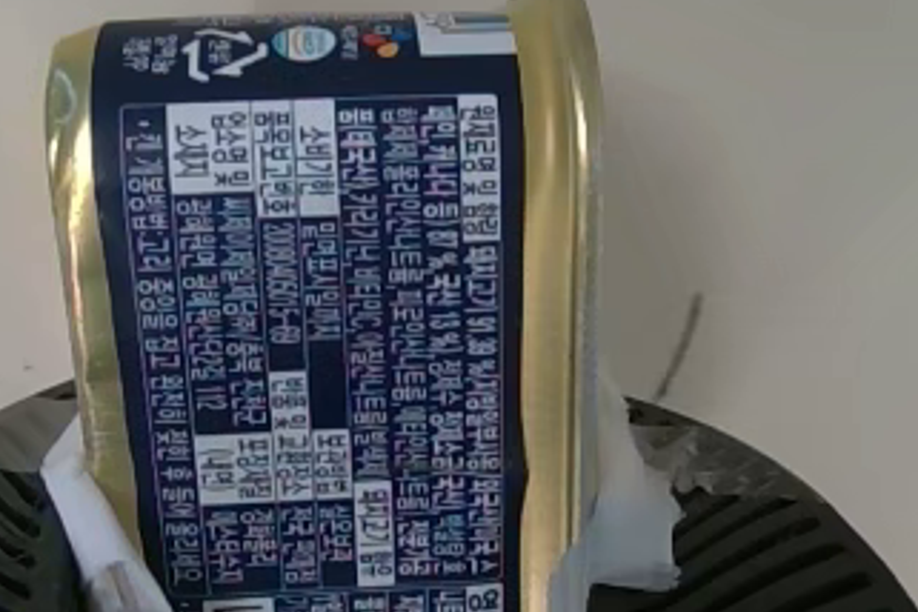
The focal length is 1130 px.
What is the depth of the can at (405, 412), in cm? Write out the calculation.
Physical size: about 4.4 cm
Edge pixels: (87, 443), (593, 395)
Size in the image = sqrt((593 - 87)^2 + (443 - 395)^2) = 508 px
Depth = focal length * physical size / size in the image = 1130 * 4.4 / 508 = 9.8 cm
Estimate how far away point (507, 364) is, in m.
0.097
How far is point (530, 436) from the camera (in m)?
0.099
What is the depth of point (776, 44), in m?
0.171
